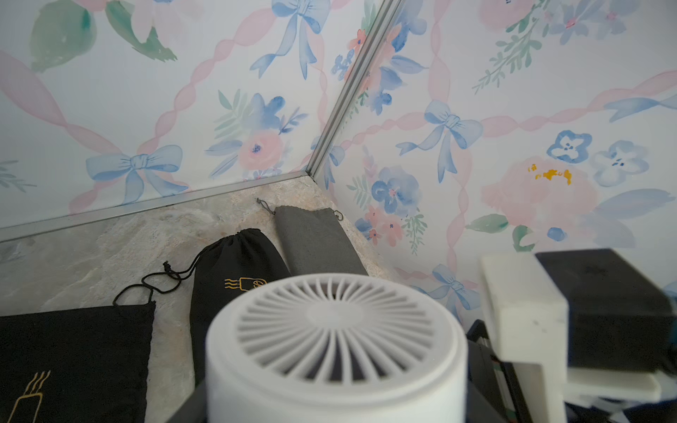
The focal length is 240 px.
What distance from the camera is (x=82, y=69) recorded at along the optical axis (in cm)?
30.4

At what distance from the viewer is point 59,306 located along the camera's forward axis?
1.027 feet

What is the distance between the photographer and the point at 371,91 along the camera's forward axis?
2.200ft

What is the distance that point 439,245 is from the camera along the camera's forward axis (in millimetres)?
669

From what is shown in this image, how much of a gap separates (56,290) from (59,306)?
2.3cm

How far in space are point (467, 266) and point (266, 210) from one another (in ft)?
1.809

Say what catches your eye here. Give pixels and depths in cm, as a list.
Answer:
- round grille (335, 329): 6.9 cm

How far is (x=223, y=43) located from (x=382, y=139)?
441 mm

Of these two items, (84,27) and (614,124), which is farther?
(614,124)

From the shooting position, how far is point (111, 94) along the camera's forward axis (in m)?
0.341

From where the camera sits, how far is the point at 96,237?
387mm

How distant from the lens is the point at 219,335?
0.063m

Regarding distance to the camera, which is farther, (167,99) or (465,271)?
(465,271)

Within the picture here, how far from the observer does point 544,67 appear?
0.455m

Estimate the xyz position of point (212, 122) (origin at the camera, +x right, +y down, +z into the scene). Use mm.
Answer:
(-244, -176, 477)

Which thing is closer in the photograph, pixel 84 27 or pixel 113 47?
pixel 84 27

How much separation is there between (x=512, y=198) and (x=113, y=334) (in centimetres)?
74.9

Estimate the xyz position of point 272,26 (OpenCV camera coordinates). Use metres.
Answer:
(-0.112, -0.325, 0.435)
